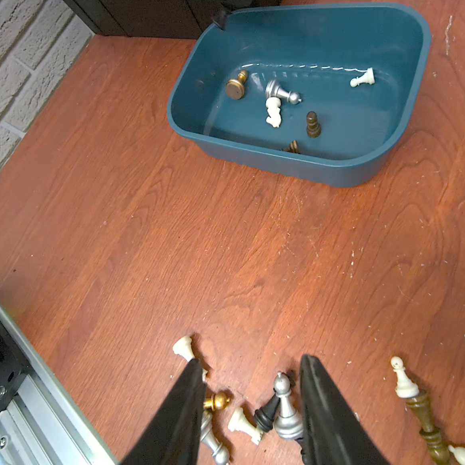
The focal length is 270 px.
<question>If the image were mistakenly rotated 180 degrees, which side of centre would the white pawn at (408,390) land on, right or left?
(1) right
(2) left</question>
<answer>2</answer>
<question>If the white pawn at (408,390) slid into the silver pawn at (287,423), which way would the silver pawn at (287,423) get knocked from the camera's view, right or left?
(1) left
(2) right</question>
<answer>1</answer>
